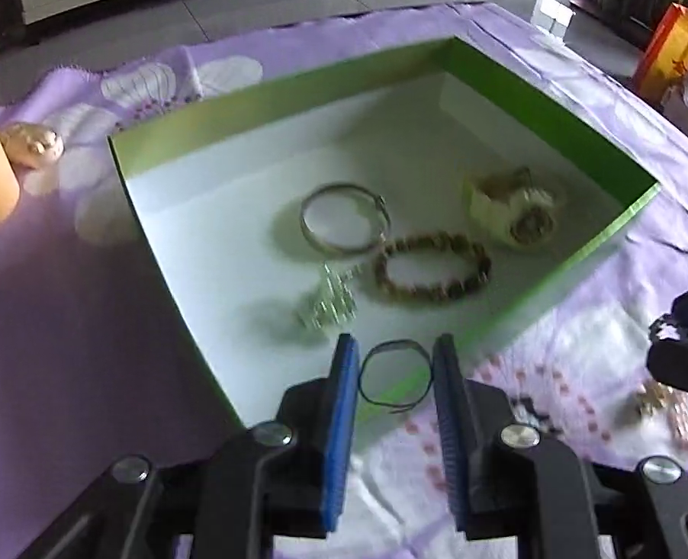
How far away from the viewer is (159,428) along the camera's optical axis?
22.0 centimetres

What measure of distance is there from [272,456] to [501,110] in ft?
1.078

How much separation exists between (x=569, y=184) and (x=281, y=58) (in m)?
0.304

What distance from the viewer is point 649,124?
41.6 centimetres

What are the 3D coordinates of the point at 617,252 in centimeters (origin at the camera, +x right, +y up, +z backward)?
(20.1, 1.6, -30.4)

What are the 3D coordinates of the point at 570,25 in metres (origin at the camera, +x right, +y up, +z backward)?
(0.973, 1.092, -1.641)

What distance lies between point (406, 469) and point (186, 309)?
0.148 m

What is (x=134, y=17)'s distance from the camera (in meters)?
1.409

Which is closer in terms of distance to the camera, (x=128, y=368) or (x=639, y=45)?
(x=128, y=368)

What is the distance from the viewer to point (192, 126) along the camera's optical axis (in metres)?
0.266

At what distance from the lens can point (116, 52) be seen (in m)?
1.266

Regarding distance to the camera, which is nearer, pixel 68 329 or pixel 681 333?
pixel 681 333

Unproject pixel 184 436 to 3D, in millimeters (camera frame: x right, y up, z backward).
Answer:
(-81, -80, -218)

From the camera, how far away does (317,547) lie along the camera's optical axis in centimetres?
19.1

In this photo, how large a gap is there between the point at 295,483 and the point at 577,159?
0.300 meters

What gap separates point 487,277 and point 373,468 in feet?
0.439

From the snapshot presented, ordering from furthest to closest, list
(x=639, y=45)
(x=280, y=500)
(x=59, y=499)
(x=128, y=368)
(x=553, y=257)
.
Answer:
(x=639, y=45) > (x=553, y=257) > (x=128, y=368) > (x=59, y=499) > (x=280, y=500)

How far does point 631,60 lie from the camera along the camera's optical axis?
150.5 cm

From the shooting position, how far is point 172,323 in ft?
0.835

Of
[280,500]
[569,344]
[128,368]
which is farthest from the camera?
[569,344]

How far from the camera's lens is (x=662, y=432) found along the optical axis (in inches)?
8.78

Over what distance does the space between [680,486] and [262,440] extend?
76mm

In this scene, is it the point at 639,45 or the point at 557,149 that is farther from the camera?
the point at 639,45
